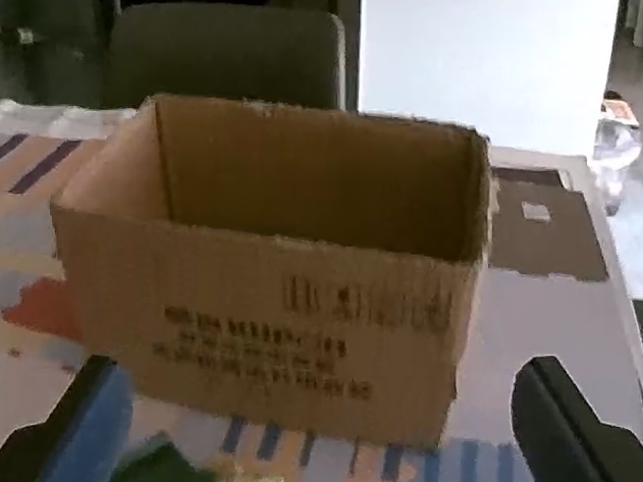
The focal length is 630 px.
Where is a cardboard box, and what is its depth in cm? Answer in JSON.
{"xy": [270, 264], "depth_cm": 29.9}
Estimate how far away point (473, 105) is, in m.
1.497
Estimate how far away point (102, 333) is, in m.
0.366
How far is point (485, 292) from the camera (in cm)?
49.2
